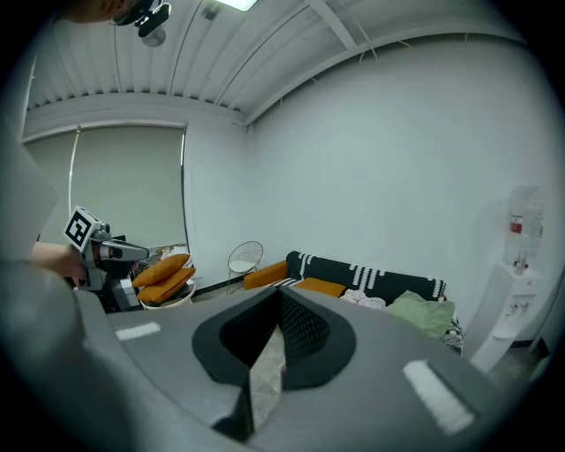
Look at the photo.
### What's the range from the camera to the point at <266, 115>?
about 1.93 metres

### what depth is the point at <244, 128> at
about 2.15 metres

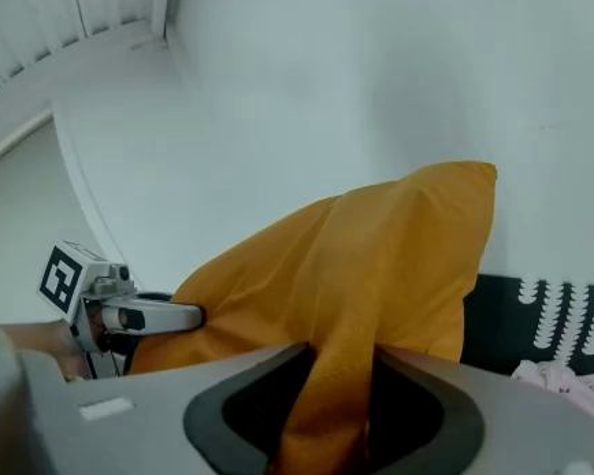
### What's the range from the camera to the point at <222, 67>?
about 0.98 metres

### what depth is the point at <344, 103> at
about 0.59 metres

